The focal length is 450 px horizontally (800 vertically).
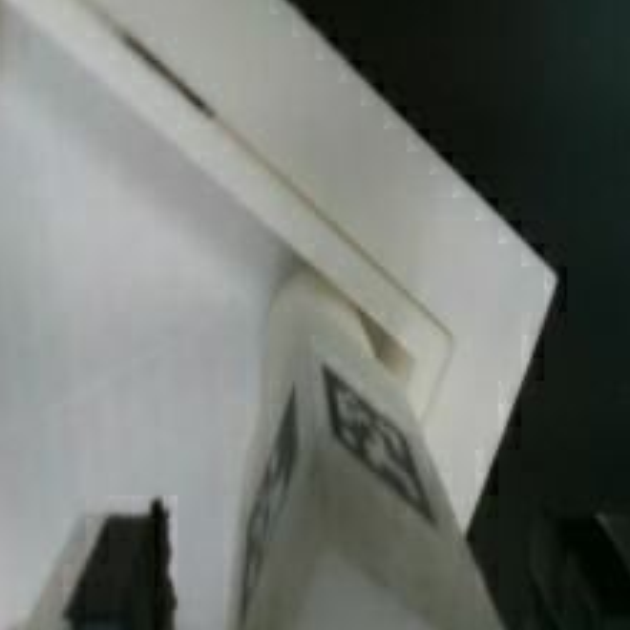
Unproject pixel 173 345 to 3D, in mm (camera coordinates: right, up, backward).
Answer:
(-44, -5, -140)

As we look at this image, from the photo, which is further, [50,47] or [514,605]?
[514,605]

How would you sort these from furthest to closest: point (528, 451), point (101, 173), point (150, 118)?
point (528, 451)
point (101, 173)
point (150, 118)

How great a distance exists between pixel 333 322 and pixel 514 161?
0.226 feet

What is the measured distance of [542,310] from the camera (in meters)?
0.118

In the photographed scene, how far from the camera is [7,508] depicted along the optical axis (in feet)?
0.473

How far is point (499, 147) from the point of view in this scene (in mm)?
139

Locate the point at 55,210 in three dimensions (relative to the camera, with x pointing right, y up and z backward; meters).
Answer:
(-0.074, 0.017, -0.131)

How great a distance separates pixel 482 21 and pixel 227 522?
0.119 m

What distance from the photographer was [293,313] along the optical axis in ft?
0.380

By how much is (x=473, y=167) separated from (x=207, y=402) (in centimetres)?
9.3

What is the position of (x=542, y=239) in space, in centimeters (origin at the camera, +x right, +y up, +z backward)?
(7.3, 1.4, -14.5)

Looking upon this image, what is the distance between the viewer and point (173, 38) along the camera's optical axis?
0.333 ft

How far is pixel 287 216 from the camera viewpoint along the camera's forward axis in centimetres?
11.0

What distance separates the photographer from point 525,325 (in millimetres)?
118

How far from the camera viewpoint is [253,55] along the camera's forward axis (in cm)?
10.3

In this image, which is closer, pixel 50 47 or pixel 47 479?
pixel 50 47

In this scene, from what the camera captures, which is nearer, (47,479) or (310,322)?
(310,322)

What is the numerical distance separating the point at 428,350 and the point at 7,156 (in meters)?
0.120

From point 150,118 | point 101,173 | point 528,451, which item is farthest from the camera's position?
point 528,451

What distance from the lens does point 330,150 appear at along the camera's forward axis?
0.355 feet

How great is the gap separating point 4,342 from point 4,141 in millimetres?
33

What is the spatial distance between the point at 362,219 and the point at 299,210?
0.051 feet
